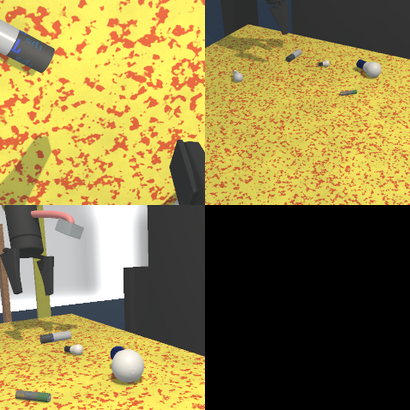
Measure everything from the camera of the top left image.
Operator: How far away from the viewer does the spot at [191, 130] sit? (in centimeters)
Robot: 27.9 cm
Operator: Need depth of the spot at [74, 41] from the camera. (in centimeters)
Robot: 22.2 cm
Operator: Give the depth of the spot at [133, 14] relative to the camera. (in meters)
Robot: 0.223 m
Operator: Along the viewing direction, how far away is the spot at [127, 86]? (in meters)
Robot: 0.247 m
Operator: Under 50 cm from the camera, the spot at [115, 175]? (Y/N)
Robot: Y
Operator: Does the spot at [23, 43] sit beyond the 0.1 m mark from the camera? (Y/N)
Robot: Y
